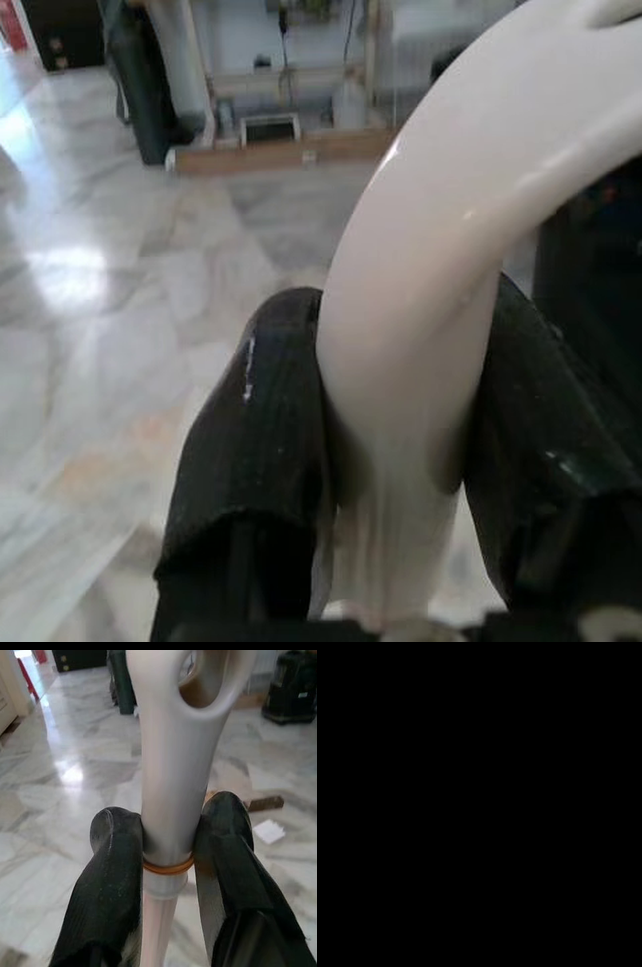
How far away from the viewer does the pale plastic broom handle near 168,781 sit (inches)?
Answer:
Around 3.0 in
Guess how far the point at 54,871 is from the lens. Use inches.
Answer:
Around 40.5 in
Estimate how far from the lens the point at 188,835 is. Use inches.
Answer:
Around 3.7 in
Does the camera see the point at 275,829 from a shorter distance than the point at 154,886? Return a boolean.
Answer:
False
